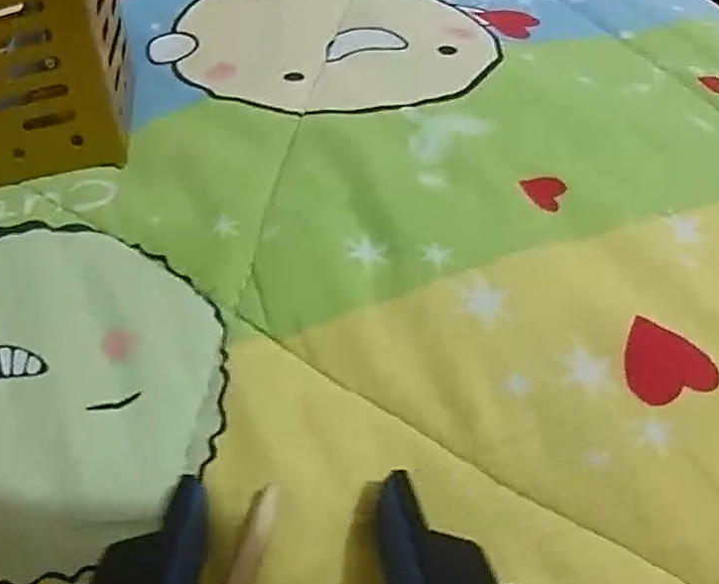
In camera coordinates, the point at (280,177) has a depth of 18.9 centimetres.
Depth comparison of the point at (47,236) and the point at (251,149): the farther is the point at (251,149).
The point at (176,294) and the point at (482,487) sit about 9.2 centimetres from each other.
